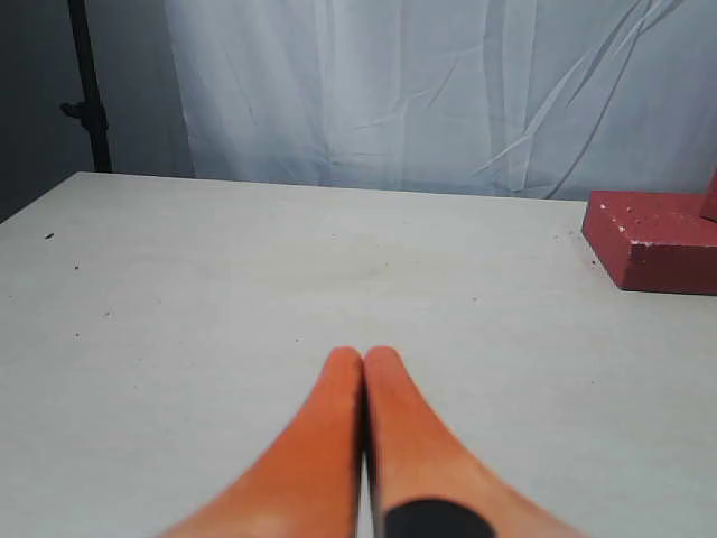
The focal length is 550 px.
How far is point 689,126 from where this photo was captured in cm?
66.8

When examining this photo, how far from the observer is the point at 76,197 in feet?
2.170

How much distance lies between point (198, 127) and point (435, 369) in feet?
1.566

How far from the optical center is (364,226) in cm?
61.2

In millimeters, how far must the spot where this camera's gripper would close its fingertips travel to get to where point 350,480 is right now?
49

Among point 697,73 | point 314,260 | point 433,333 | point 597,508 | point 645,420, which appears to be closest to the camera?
point 597,508

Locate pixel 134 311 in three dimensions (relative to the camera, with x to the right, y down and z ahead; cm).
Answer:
(-18.6, 5.6, 46.5)

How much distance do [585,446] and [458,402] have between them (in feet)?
0.266

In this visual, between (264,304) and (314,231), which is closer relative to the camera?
(264,304)

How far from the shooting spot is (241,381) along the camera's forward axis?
39.4cm

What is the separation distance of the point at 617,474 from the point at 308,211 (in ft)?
1.366

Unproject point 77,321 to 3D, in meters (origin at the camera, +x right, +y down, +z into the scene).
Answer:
(-0.227, 0.063, 0.453)

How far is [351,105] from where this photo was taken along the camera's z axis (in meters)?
0.690

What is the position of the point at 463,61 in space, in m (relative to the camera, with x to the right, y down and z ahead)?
(0.125, -0.215, 0.652)

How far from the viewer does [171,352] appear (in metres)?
0.420

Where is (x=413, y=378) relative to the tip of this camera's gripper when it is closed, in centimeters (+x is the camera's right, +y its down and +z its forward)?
(3.9, 6.5, 27.9)

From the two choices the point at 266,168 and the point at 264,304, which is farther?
the point at 266,168

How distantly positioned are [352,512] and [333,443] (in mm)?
16

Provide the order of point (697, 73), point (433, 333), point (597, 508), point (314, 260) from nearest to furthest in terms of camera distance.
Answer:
point (597, 508) → point (433, 333) → point (314, 260) → point (697, 73)

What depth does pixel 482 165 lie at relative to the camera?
712mm

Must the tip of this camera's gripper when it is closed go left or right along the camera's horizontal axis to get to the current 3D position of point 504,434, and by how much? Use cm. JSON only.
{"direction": "right", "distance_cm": 9.3}

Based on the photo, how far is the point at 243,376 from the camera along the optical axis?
1.307ft

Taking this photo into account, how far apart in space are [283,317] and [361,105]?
333 mm

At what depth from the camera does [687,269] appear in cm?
48.8

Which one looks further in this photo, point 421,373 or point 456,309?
point 456,309

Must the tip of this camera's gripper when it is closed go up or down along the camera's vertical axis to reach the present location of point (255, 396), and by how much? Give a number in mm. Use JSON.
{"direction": "down", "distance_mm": 73}

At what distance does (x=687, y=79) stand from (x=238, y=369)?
594 mm
